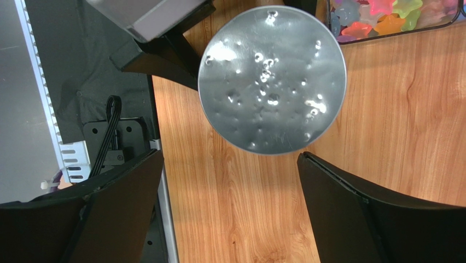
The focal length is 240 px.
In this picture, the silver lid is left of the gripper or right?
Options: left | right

right

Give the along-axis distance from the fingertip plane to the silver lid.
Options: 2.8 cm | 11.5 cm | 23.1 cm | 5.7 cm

2.8 cm

